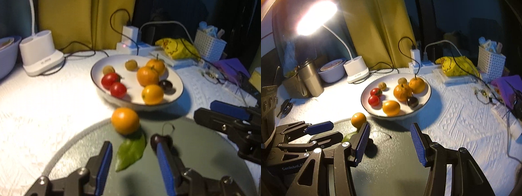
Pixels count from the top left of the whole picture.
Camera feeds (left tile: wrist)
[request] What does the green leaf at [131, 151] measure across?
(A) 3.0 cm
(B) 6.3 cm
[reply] (A)
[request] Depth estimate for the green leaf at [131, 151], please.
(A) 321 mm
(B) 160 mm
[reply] (B)
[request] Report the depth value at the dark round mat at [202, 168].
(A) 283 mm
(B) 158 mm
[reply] (B)
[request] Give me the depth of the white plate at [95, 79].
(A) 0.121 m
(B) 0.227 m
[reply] (B)
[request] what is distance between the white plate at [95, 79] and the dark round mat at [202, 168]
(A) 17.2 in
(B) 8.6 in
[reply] (B)
